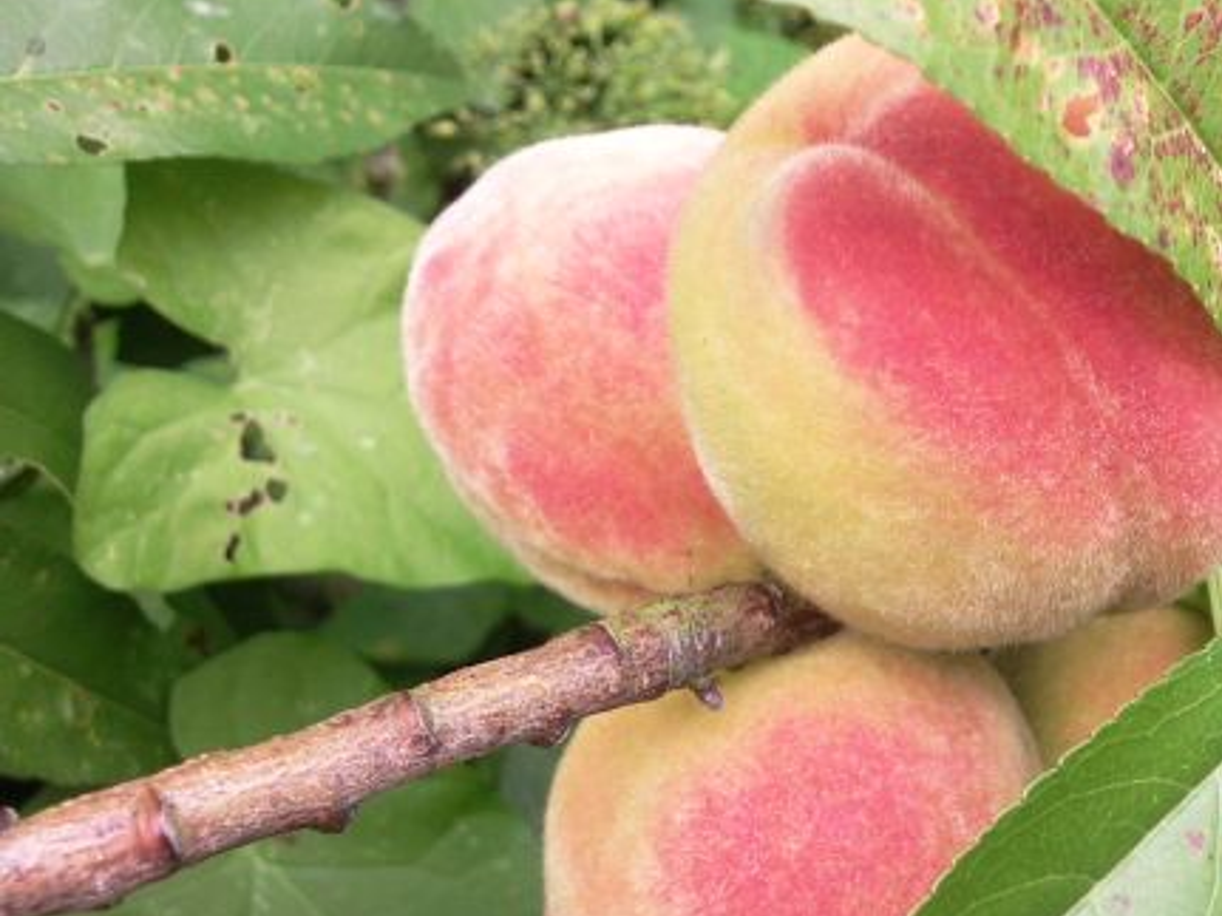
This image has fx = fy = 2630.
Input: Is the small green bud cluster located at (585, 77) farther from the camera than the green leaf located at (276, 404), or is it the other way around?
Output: small green bud cluster
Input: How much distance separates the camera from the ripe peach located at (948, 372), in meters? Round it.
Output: 0.24
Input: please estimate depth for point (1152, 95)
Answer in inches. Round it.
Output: 10
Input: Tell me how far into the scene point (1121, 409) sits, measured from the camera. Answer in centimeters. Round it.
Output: 25
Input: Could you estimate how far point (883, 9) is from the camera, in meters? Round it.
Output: 0.22
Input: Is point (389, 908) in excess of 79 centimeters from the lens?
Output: No.
